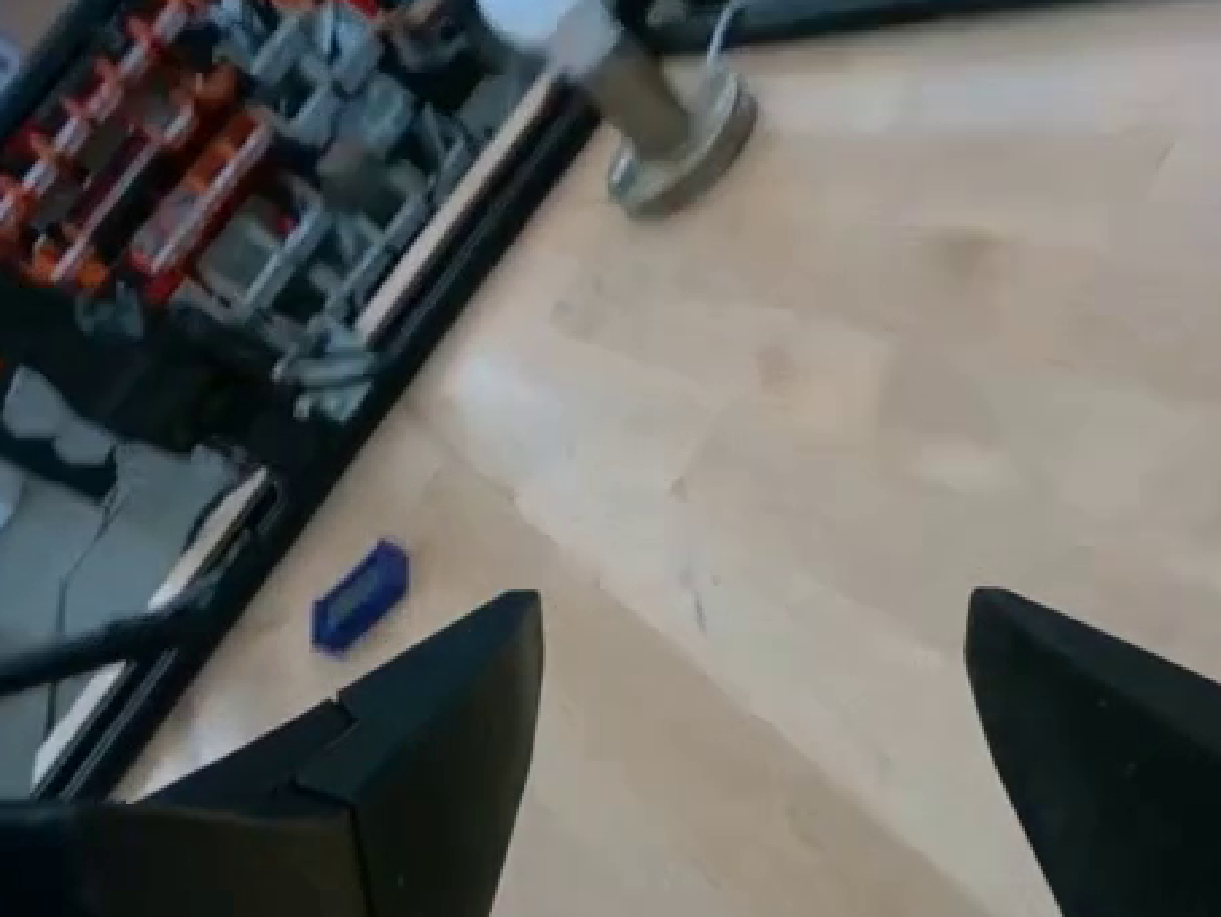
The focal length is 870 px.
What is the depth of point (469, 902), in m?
0.080
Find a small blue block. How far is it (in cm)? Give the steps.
Pixel: (356, 603)
Edges: (313, 644), (405, 557)
Size in the image = sqrt((405 - 313)**2 + (644 - 557)**2) = 127 px
Real size ~ 6.9 cm
Distance = focal length * real size / size in the image = 870 * 6.9 / 127 = 47.3 cm
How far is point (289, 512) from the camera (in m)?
0.590
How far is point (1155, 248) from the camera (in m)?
0.270
